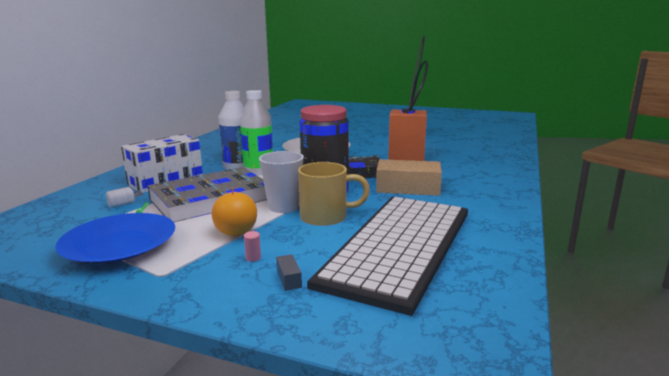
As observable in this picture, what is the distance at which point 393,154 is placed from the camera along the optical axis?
1005mm

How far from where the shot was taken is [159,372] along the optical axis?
1.43m

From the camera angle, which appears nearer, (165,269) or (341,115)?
(165,269)

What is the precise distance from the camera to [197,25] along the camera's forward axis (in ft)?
4.62

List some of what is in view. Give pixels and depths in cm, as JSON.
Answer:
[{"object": "plate", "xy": [115, 237], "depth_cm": 69.7}, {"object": "bottle", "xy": [255, 132], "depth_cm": 93.6}, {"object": "box", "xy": [408, 177], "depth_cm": 85.6}, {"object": "plug", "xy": [122, 197], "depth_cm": 81.9}]

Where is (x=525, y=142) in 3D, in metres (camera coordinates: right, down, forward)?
(0.479, -0.114, 1.198)

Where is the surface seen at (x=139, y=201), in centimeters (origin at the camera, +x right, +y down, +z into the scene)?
(-34.5, 2.3, 84.9)

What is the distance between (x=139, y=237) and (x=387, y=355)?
1.365 feet

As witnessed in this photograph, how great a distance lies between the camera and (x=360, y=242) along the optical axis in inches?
25.67

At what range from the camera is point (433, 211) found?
0.76 m

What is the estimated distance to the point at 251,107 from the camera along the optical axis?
93.1 cm

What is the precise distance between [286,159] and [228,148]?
0.23 metres

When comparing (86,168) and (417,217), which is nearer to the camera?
(417,217)

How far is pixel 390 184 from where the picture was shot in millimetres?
867

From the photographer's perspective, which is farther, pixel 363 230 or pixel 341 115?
pixel 341 115

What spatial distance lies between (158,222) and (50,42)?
0.54 metres

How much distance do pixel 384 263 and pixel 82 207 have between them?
0.55 meters

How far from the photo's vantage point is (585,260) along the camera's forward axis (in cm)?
208.8
